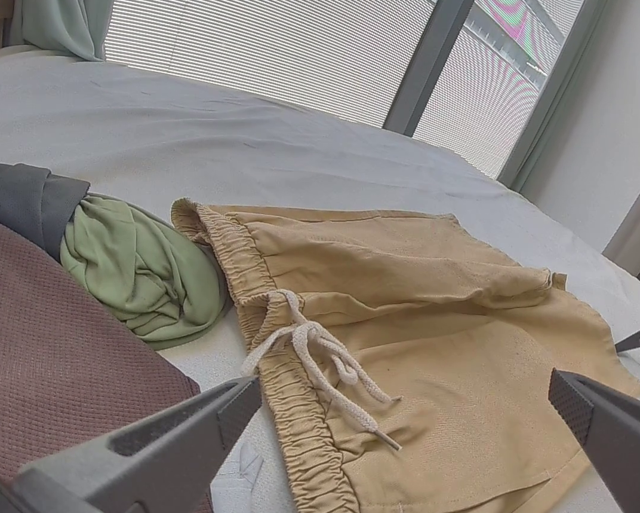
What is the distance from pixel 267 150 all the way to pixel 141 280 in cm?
39.5

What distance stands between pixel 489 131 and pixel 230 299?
1942mm

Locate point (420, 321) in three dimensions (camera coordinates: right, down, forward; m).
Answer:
(0.091, 0.061, 0.274)

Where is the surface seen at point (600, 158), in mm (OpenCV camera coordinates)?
(1748, -602, 1373)

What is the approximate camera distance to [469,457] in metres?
0.171

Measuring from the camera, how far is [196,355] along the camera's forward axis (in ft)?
0.664

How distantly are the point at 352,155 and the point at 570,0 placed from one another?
214.5cm

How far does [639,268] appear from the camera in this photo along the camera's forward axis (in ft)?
5.174

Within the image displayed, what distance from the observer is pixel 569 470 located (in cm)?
16.2

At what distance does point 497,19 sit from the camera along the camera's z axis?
1169 millimetres

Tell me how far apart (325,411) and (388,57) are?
147.5 cm

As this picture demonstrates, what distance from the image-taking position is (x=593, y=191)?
1.445 m

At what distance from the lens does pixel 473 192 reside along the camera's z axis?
0.847 meters

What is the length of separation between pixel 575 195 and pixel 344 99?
63.69 inches

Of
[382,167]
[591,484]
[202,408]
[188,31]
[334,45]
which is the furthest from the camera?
[334,45]

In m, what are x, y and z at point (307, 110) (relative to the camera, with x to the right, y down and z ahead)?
(-0.061, -0.521, 1.057)

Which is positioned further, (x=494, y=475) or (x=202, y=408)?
(x=494, y=475)

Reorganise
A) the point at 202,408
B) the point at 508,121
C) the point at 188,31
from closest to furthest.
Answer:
the point at 202,408
the point at 188,31
the point at 508,121

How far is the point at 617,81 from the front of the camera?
1170mm

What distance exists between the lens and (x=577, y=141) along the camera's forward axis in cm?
147.5

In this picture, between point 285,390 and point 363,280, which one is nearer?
point 285,390

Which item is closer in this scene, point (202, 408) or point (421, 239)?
point (202, 408)

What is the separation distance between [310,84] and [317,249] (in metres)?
1.182
